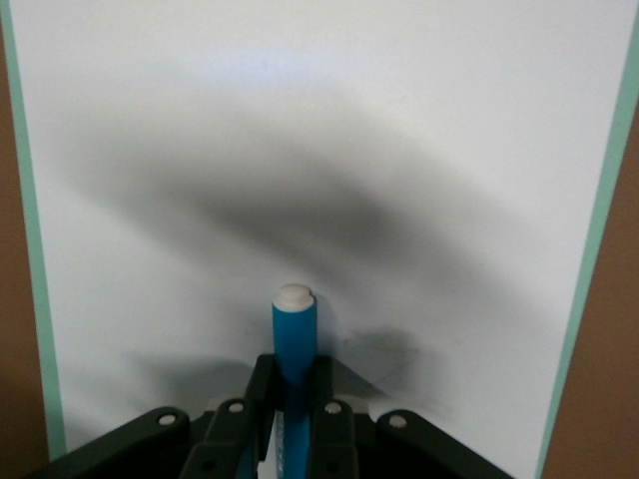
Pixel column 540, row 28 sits 13.0 centimetres from the camera.
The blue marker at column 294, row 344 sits 14.5 centimetres from the camera.
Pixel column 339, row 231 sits 14.8 centimetres from the camera.
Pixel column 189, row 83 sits 13.6 centimetres from the camera.
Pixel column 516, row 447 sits 16.9 centimetres from the camera.
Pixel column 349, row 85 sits 13.6 centimetres from the camera.
